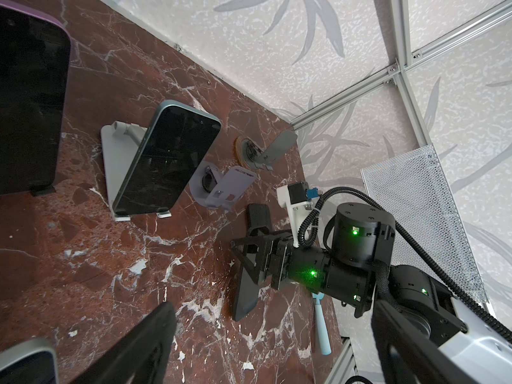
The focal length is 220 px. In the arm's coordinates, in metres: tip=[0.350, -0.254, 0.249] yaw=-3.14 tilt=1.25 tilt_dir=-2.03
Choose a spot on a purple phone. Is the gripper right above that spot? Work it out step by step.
Purple phone: pixel (17, 40)
Where the gripper would land: (80, 327)
Error right in the picture ≈ -0.123 m
Error up in the picture ≈ 0.134 m
Picture right, in the arm's axes = (cos(yaw), sin(yaw)) = (cos(-3.14), sin(-3.14)) = (-1.000, -0.002)
Picture up, in the arm's axes = (-sin(yaw), cos(yaw)) = (0.002, -1.000)
Move = error right × picture right + error up × picture up = -0.123 × (-1.000, -0.002) + 0.134 × (0.002, -1.000) = (0.123, -0.134) m
Goal = tip + move = (0.350, -0.254) + (0.123, -0.134) = (0.473, -0.388) m
Distance to move = √(0.123² + (-0.134)²) = 0.182 m
Lined up (within 0.02 m)? 0.182 ≥ 0.02, so no
